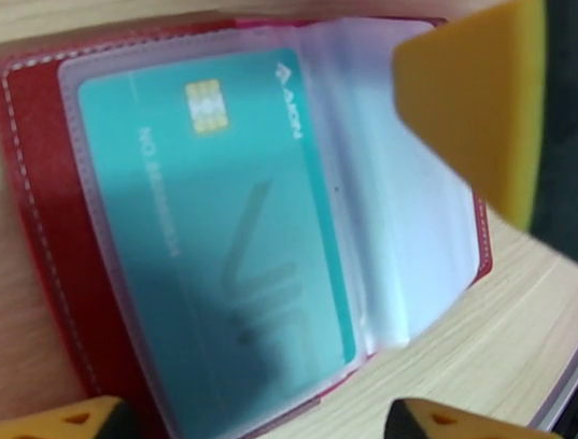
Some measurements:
Between the card holder seen at (39, 185) and point (456, 235), the object deeper in the scene is point (456, 235).
In the depth comparison of point (297, 401) and point (15, 251), the closer one is point (15, 251).
Point (479, 397) sits nineteen centimetres from the camera.
The camera sees point (164, 371) at a depth of nine centimetres.
The vector from point (41, 34) to the card holder seen at (39, 185) has a length of three centimetres.
The z-distance from the camera to point (161, 227) is nine centimetres.
